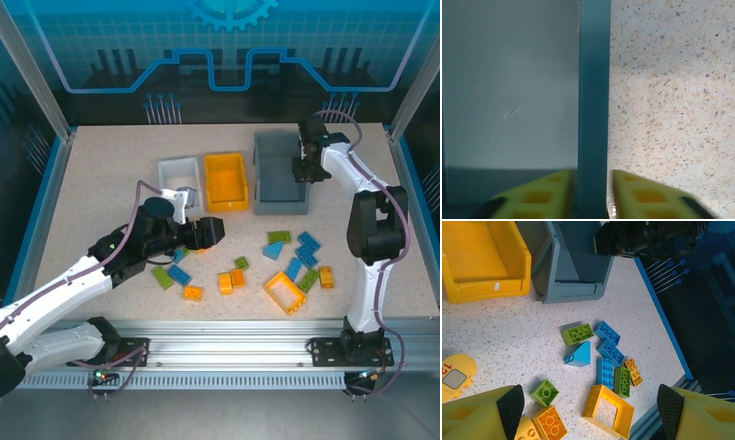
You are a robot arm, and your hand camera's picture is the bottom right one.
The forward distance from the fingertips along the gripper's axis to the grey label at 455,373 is 0.09 m.
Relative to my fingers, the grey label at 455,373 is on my left.
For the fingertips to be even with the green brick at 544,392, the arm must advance 0.14 m.
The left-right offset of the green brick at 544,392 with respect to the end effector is 0.08 m left.
